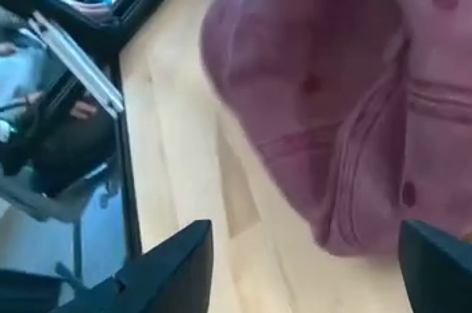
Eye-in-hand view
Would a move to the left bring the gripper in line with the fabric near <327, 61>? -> no
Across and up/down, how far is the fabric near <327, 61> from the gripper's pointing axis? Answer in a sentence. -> In the tool frame, pointing the fingers straight at the fabric near <327, 61> calls for a shift of 0.022 m right and 0.022 m up.
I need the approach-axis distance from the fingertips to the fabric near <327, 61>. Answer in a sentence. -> Along the tool axis, the fabric near <327, 61> sits beyond the tool tip by 0.157 m.
